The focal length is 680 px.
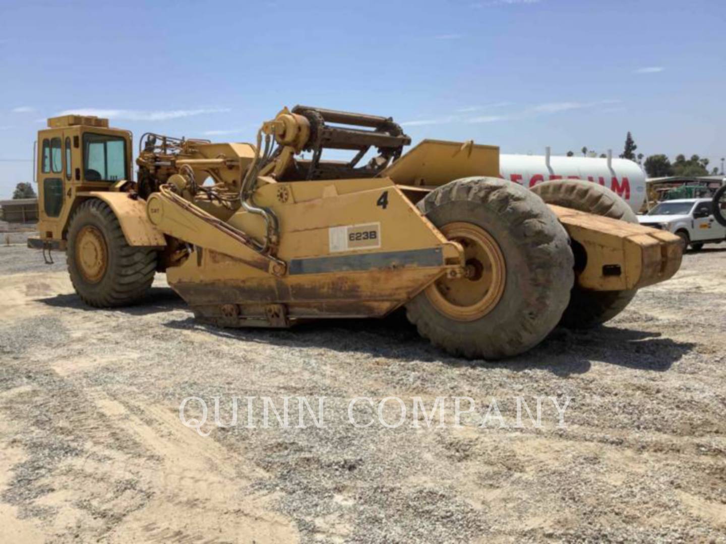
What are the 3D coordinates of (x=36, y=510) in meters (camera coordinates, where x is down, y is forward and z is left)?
(1.15, 3.29, 1.58)

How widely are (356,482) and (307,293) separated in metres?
3.52

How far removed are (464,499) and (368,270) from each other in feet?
10.7

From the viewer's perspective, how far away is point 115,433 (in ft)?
14.0

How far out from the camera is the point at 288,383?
521 cm

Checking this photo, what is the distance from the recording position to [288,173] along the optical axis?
7.53m

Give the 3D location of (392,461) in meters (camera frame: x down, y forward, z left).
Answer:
(1.01, 3.63, -0.16)

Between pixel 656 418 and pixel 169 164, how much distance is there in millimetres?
8088

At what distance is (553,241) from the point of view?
206 inches

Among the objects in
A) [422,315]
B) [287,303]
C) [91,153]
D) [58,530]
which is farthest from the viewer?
[91,153]

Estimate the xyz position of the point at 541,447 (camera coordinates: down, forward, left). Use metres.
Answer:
(0.97, 3.75, -0.99)

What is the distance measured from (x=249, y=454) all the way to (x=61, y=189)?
8308 mm

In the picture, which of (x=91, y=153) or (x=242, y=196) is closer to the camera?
(x=242, y=196)

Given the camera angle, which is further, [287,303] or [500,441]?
[287,303]

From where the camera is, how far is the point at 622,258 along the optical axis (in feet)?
17.8

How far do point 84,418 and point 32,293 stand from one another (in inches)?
330

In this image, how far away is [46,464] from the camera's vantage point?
3818 mm

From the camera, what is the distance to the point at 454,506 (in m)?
3.12

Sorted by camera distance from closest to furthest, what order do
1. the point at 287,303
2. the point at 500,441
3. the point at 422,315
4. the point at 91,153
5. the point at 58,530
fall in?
1. the point at 58,530
2. the point at 500,441
3. the point at 422,315
4. the point at 287,303
5. the point at 91,153

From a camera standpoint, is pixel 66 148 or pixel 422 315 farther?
pixel 66 148

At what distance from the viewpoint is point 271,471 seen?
3.59 meters

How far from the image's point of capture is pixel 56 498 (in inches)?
133

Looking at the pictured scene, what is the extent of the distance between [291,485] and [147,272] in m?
6.71
